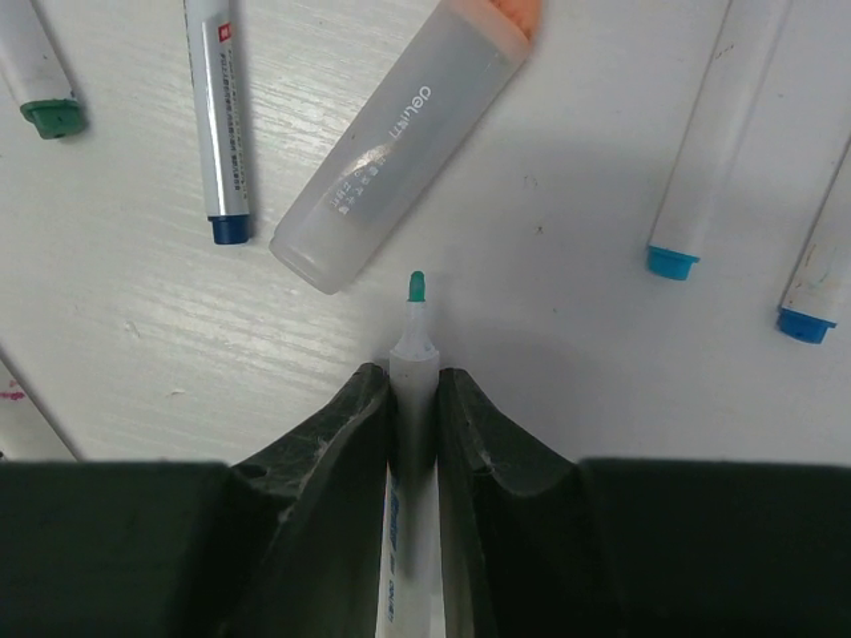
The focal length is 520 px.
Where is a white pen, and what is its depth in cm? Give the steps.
Pixel: (210, 29)
Opposite edges: (198, 123), (240, 119)
Size in pixels = √((240 - 198)² + (123 - 119)²) = 42 px
Actual size ≈ 1.0 cm
Distance from the camera = focal length · actual size / size in pixels = 520 · 1.0 / 42 = 12.4 cm
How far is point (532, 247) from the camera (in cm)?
14.2
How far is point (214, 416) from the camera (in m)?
0.155
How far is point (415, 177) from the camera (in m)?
0.128
